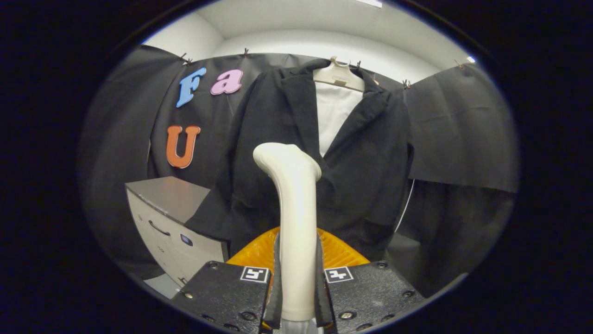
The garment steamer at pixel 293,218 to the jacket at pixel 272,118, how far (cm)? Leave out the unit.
23.4
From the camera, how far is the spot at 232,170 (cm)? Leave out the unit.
31.4
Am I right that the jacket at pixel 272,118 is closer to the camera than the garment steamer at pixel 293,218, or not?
Nope.
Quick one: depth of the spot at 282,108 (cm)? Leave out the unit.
27.2
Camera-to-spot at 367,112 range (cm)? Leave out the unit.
25.7
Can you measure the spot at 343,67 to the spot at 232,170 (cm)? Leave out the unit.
41.0
